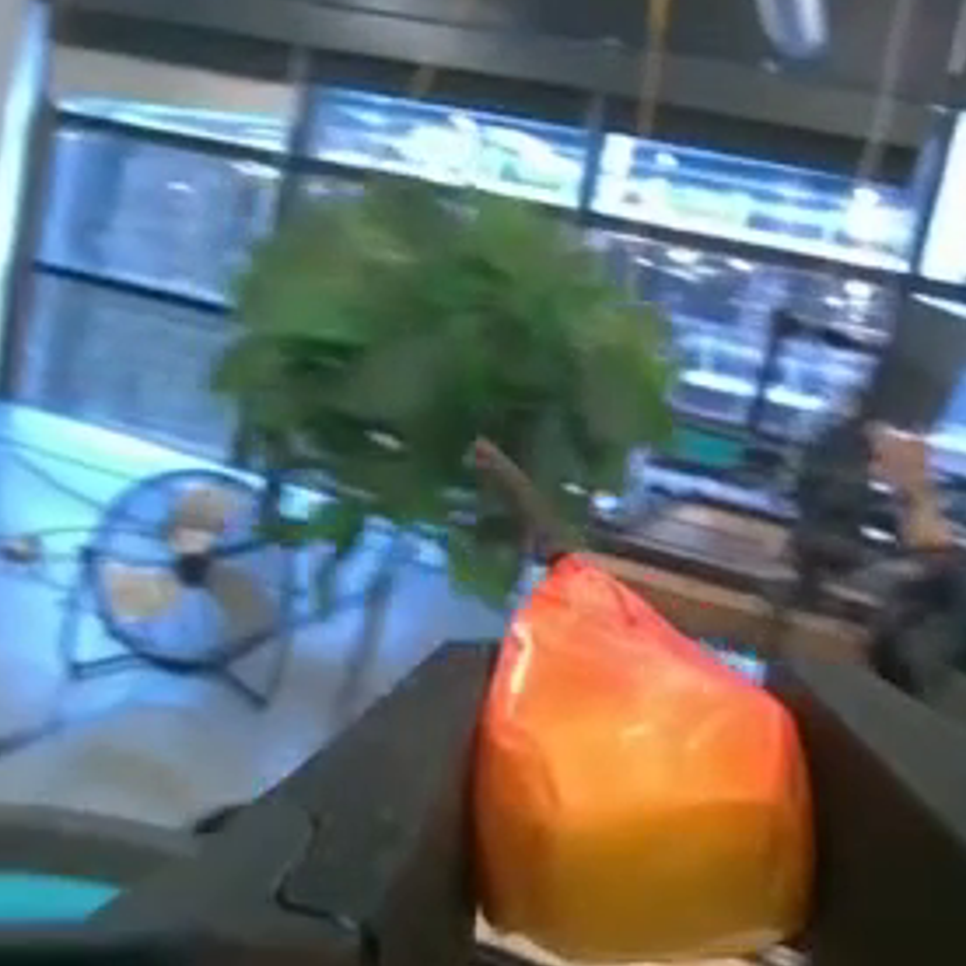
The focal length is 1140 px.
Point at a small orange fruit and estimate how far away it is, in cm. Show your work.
Pixel: (638, 750)
Edges: (484, 701), (778, 701)
Size in the image = 778 - 484 = 294 px
True size: about 2.3 cm
Distance = focal length * true size / size in the image = 1140 * 2.3 / 294 = 8.9 cm
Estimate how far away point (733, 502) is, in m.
2.361
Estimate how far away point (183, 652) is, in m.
3.040
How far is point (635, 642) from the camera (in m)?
0.093
